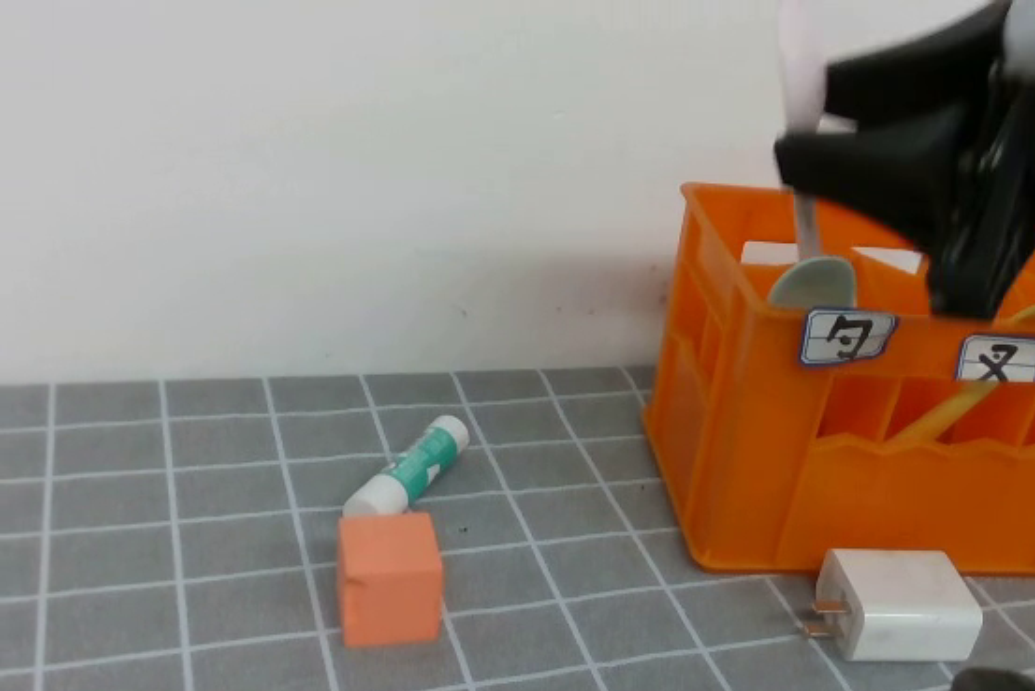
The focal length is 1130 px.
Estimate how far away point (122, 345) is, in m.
0.59
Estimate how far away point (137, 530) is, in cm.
49.6
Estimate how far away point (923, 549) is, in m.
0.52
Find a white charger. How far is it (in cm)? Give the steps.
Location: (888, 603)
Opposite edges: (816, 604), (976, 604)
Size in pixels = 976 - 816 = 160 px
Real size ≈ 6.4 cm
Depth = focal length * real size / size in pixels = 1130 * 6.4 / 160 = 45.2 cm
